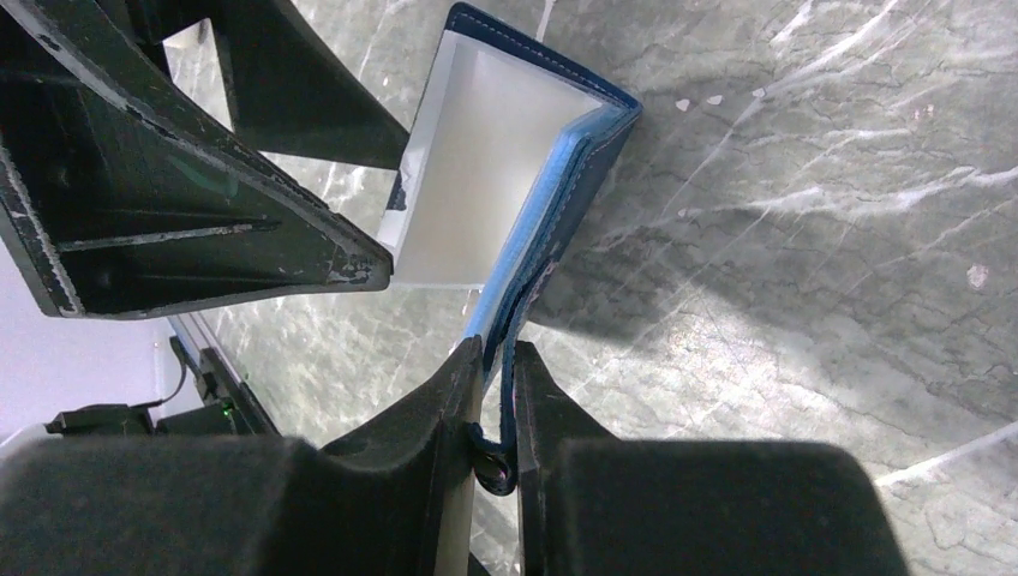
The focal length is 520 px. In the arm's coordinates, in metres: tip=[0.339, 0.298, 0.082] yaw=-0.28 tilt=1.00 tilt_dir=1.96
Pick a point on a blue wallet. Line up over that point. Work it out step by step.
Blue wallet: at (525, 120)
Where the gripper would land: (629, 316)
Error right in the image ≈ -0.028 m
Error up in the image ≈ 0.071 m
Image right, in the arm's axes = (cos(yaw), sin(yaw)) = (cos(-0.28), sin(-0.28)) = (0.961, -0.276)
Image up, in the arm's axes = (-sin(yaw), cos(yaw)) = (0.276, 0.961)
Move = error right × image right + error up × image up = -0.028 × (0.961, -0.276) + 0.071 × (0.276, 0.961) = (-0.007, 0.076) m
Target = tip + move = (0.339, 0.298) + (-0.007, 0.076) = (0.332, 0.374) m
Distance to move = √((-0.007)² + 0.076²) = 0.076 m
Lined up already (within 0.02 m)? 0.076 ≥ 0.02, so no
